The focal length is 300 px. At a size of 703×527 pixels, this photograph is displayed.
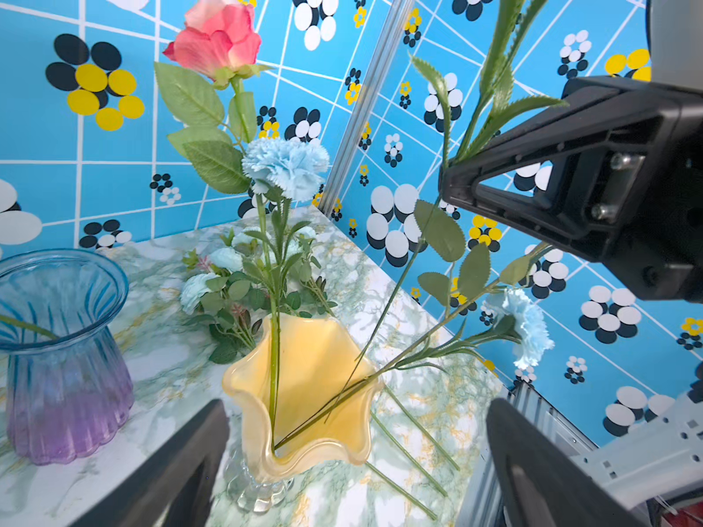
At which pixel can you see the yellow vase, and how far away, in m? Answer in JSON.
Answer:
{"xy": [244, 397], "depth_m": 0.255}

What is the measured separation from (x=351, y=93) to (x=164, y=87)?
0.617 meters

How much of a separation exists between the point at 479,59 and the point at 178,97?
65.1cm

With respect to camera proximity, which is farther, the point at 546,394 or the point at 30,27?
the point at 546,394

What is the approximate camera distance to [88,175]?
454 millimetres

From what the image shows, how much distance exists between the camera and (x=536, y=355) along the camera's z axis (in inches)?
9.74

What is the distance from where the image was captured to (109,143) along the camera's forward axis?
1.465ft

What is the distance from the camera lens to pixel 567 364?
2.335 ft

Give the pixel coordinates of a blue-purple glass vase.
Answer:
(52, 355)

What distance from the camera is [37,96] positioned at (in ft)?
1.179

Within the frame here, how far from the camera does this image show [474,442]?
585 millimetres

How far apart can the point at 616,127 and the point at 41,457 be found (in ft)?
1.784

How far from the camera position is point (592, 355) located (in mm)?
675

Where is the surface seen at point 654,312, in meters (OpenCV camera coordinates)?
(0.603, 0.092, 0.590)

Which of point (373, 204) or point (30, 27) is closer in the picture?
point (30, 27)

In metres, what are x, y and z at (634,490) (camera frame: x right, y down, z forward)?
(0.320, 0.241, 0.346)

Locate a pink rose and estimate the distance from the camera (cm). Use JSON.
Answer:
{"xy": [217, 39], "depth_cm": 24.4}

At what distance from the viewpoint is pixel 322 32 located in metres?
0.587

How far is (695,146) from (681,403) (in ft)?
1.233

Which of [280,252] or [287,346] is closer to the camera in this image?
[280,252]
